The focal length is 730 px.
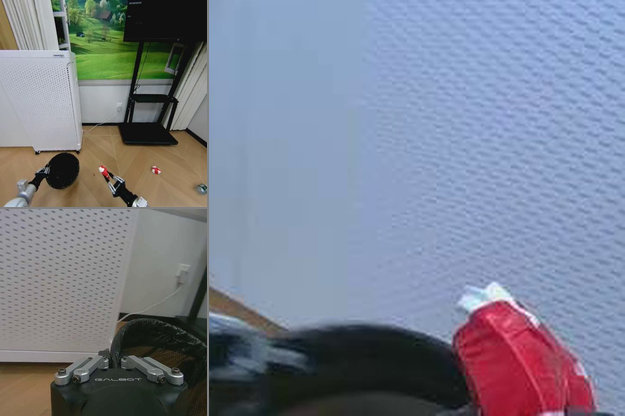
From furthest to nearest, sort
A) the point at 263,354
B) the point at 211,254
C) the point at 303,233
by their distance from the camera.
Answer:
the point at 211,254 → the point at 303,233 → the point at 263,354

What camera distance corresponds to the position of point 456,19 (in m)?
0.880

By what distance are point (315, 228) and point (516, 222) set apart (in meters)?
0.481

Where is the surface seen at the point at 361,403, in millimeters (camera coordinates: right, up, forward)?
(-44, -158, 576)

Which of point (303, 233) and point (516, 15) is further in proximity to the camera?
point (303, 233)

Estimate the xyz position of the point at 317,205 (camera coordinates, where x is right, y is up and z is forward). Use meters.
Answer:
(-0.160, 0.000, 1.204)

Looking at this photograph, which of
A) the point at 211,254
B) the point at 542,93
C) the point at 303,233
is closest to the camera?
the point at 542,93

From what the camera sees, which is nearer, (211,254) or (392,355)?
(392,355)

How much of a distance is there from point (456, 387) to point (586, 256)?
265 millimetres

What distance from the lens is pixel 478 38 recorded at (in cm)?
85.4

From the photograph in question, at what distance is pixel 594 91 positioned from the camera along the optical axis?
73.3cm

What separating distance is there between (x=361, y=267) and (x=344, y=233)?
10.9cm

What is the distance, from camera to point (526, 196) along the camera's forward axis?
2.651 feet

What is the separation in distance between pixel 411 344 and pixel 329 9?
716 mm

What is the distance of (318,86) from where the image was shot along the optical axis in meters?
1.175

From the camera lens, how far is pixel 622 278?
2.357 feet

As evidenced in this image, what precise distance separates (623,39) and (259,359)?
0.455 meters

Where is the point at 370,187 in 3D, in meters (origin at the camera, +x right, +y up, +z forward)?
(-0.062, 0.026, 1.024)

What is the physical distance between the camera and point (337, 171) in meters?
1.150

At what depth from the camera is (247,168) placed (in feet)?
4.499

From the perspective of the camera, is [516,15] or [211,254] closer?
[516,15]

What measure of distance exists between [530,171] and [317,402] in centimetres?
36.5

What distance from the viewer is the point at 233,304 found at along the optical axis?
5.094 feet
